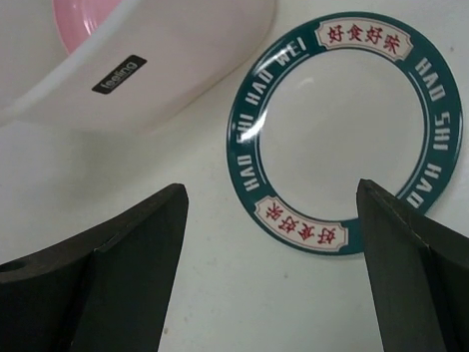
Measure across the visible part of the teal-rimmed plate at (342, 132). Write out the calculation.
Real size ≈ 17.8 cm
Opposite edges: (238, 195), (447, 65)
Size in the image = sqrt((447 - 238)^2 + (195 - 65)^2) = 246 px
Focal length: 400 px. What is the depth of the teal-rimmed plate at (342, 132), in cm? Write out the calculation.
Depth = focal length * real size / size in the image = 400 * 17.8 / 246 = 28.9 cm
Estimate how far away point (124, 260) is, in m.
0.092
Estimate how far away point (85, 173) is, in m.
0.431
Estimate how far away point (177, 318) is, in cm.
33.2
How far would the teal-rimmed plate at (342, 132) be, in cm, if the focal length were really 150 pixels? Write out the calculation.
Depth = focal length * real size / size in the image = 150 * 17.8 / 246 = 10.9 cm
